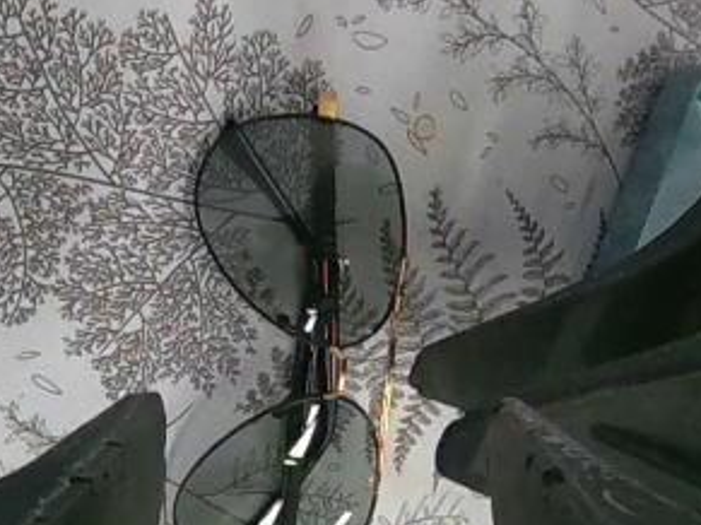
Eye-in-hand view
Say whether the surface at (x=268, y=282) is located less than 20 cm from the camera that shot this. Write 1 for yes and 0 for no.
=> 0
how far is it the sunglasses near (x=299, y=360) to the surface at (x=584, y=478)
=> roughly 17.7 cm
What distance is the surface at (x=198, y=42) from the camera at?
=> It's roughly 24.2 cm from the lens.
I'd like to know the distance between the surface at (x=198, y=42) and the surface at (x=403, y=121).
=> approx 6.7 cm
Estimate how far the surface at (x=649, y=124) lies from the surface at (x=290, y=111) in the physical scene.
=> Around 13.6 cm.
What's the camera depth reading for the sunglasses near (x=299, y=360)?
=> Close to 27.7 cm.
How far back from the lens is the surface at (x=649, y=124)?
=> Roughly 32.5 cm from the viewpoint.
